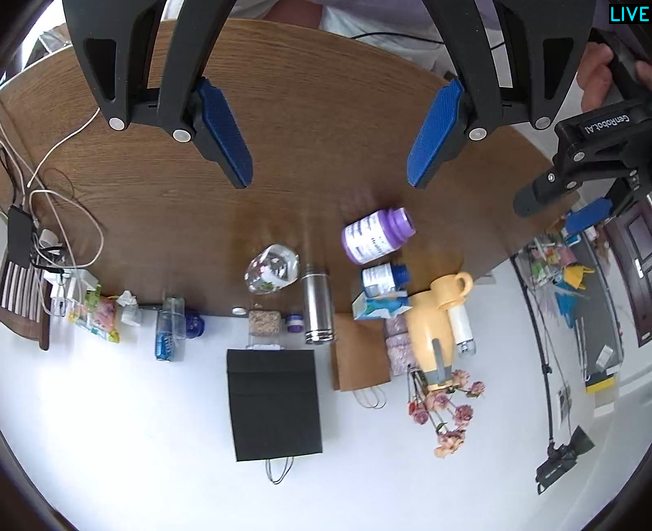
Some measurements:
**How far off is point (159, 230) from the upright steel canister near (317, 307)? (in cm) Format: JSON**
{"result_cm": 32}

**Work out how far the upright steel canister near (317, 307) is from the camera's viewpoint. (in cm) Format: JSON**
{"result_cm": 47}

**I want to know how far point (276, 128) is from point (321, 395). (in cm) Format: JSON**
{"result_cm": 77}

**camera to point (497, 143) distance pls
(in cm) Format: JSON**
{"result_cm": 26}

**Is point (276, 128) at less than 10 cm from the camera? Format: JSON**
{"result": false}

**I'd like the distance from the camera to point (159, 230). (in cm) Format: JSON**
{"result_cm": 34}

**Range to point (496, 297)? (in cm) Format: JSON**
{"result_cm": 127}

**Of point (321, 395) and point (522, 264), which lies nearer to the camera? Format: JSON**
{"result": "point (321, 395)"}

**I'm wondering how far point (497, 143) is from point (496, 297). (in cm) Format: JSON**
{"result_cm": 135}

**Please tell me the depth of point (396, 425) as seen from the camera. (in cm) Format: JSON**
{"result_cm": 73}

